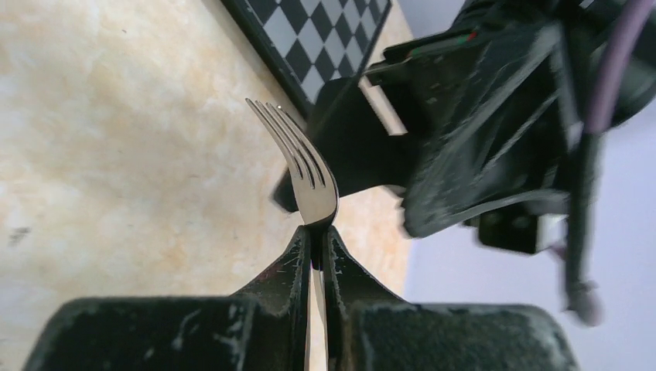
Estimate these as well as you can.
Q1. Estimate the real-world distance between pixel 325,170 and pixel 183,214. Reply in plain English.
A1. About 17.1 cm.

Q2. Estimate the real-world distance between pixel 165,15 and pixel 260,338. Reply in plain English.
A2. About 28.4 cm.

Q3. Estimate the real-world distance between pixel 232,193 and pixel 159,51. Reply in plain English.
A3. About 13.0 cm.

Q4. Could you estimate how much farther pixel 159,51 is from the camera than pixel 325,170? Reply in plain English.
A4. Around 10.2 cm, I think.

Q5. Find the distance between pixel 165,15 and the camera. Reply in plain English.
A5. Close to 25.1 cm.

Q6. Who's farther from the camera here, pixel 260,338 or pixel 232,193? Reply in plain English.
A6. Pixel 232,193 is deeper.

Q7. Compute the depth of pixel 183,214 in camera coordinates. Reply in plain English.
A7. The depth is 26.9 cm.

